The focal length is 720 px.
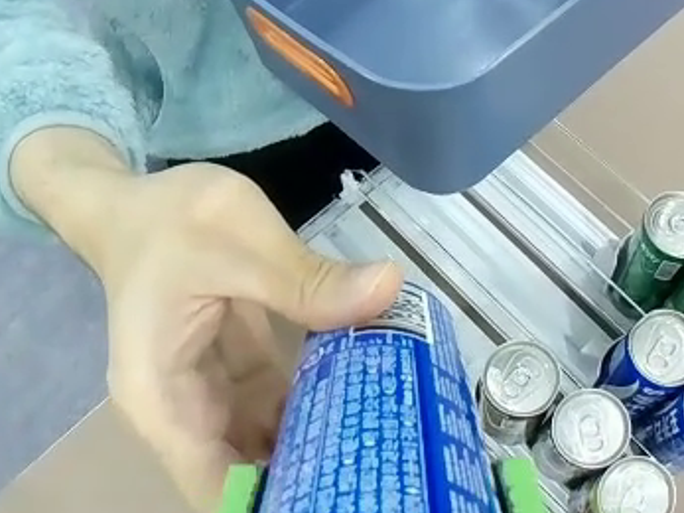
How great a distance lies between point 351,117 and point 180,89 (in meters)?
0.262

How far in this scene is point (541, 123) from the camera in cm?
35.3

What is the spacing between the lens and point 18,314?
5.474ft

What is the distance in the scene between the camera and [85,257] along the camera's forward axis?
0.796 feet

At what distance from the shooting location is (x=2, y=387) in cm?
159.1

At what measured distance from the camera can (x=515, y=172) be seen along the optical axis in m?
0.635

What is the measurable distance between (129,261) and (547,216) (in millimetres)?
474

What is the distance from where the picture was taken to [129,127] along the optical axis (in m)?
0.313

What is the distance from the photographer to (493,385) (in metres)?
0.446

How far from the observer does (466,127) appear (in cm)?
31.1

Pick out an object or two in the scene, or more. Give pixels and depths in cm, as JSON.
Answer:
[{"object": "blue-and-white beverage can", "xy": [379, 466], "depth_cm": 11.5}]

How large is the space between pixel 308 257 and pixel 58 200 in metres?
0.113

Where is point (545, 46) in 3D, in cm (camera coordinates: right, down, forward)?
(9.1, -9.6, 30.3)

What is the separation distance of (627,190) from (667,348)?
239 millimetres

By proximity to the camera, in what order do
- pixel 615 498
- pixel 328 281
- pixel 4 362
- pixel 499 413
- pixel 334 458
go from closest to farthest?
pixel 334 458 → pixel 328 281 → pixel 615 498 → pixel 499 413 → pixel 4 362

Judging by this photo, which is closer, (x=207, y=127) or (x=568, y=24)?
(x=568, y=24)

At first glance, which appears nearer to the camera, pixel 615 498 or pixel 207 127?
pixel 615 498

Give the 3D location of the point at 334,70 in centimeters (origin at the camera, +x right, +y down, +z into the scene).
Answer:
(-0.4, -8.5, 31.7)
